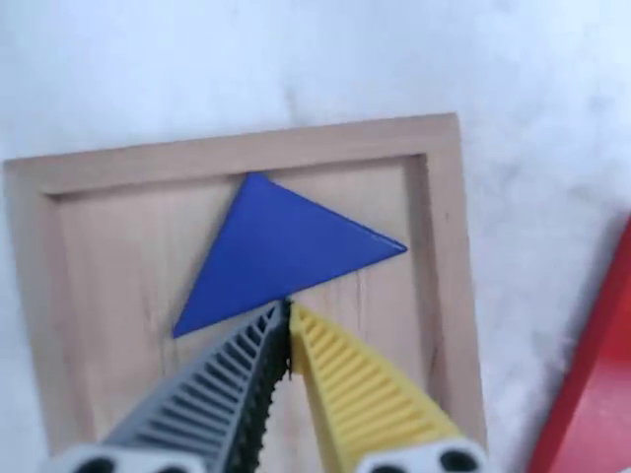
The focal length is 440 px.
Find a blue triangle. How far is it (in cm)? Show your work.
Position in the image: (281, 251)
Edges: (245, 176), (290, 295)
Span in pixels = √((290 - 245)² + (295 - 176)²) = 127 px
True span ≈ 3.5 cm
Distance = focal length · true span / span in pixels = 440 · 3.5 / 127 = 12.1 cm
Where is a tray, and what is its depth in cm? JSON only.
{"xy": [446, 247], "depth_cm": 12.9}
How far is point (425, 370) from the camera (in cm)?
13.1
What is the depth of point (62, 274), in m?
0.125
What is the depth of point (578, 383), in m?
0.128
